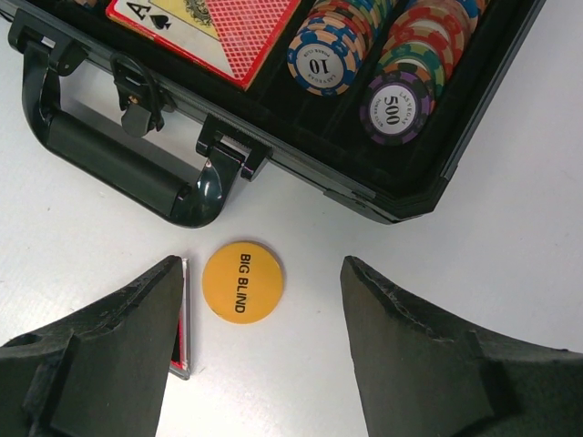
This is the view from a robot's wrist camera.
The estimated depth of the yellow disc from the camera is 0.232 m.
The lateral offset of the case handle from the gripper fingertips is 0.043 m left.
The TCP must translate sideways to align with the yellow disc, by 0.013 m left.
